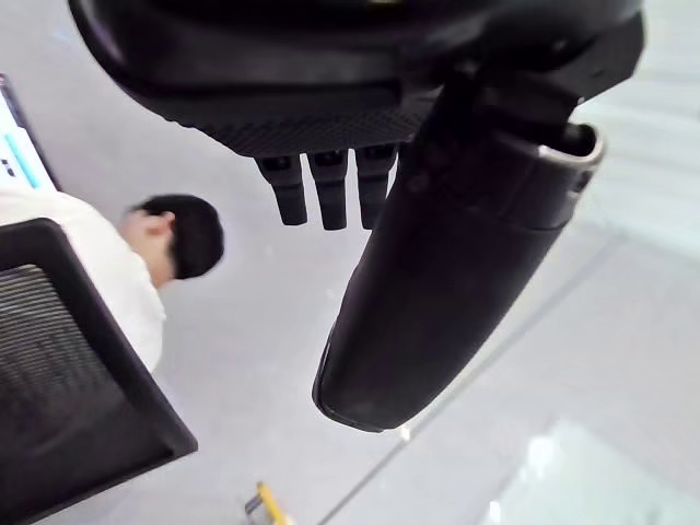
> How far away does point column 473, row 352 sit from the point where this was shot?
3 in or so.
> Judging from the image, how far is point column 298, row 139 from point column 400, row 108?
1 in or so.
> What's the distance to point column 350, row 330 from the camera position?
It's roughly 3 in from the lens.
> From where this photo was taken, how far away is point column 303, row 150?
I'd estimate 3 in.
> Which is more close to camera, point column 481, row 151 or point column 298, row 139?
Going with point column 481, row 151.
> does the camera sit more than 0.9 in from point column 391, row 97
Yes.
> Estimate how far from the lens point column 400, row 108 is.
That's 2 in.
